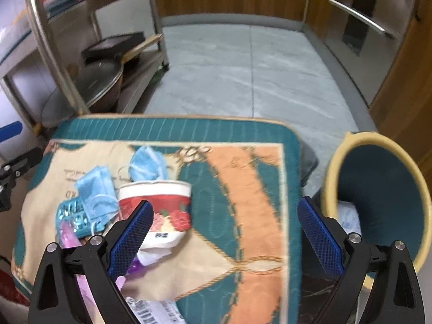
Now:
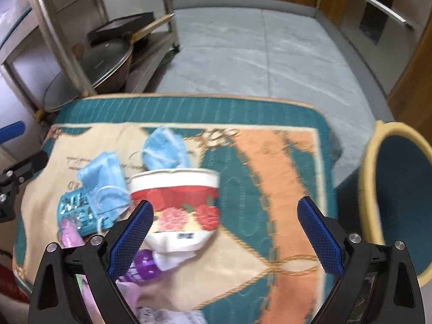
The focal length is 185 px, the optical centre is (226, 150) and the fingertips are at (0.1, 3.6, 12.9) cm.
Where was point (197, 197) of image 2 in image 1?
[173, 204]
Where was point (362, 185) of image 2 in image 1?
[324, 193]
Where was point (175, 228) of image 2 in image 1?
[153, 229]
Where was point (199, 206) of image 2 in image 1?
[173, 211]
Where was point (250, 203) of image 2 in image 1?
[219, 210]
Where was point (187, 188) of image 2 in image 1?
[164, 196]
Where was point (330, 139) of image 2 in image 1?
[301, 152]
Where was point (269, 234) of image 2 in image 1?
[236, 237]
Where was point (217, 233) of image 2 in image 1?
[189, 234]
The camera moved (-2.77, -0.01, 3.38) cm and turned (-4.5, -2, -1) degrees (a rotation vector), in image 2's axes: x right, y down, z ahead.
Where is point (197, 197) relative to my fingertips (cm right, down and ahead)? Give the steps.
In image 1: (173, 204)
Lens distortion: too large to triangulate
Estimated depth ≈ 16.6 cm
Right of the camera ≈ -2.6 cm
Down from the camera ≈ 4.4 cm
From the fingertips = (right, down, depth) - fingertips = (-2.6, 4.4, 16.6) - (0.1, 3.6, 12.9) = (-2.7, 0.8, 3.7) cm
Between the fingers? no
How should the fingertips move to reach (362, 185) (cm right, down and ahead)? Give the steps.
In image 1: (324, 193)
Lens distortion: too large to triangulate
Estimated depth ≈ 16.2 cm
Right of the camera ≈ 15.1 cm
Down from the camera ≈ 4.0 cm
From the fingertips = (right, down, depth) - fingertips = (15.1, 4.0, 16.2) - (0.1, 3.6, 12.9) = (15.0, 0.4, 3.3) cm
Between the fingers? no
